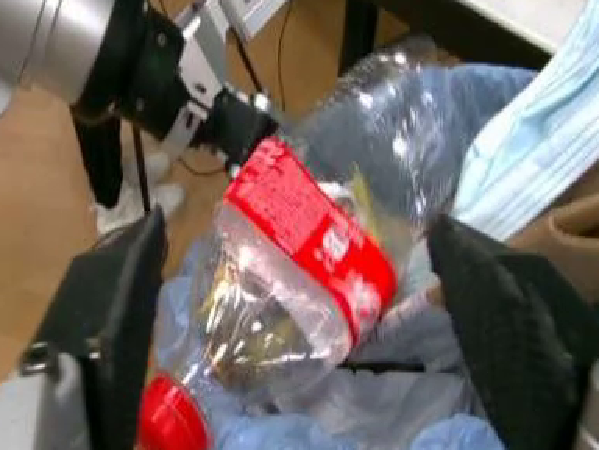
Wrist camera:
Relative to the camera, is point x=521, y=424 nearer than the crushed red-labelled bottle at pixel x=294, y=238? Yes.
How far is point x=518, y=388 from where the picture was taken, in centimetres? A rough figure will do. Looks like 9 centimetres.
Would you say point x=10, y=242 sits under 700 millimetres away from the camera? No.
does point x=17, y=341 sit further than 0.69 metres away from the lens Yes.
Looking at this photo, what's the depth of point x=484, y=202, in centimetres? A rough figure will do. Looks like 20 centimetres.
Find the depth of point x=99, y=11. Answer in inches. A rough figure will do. Somewhere near 9 inches.
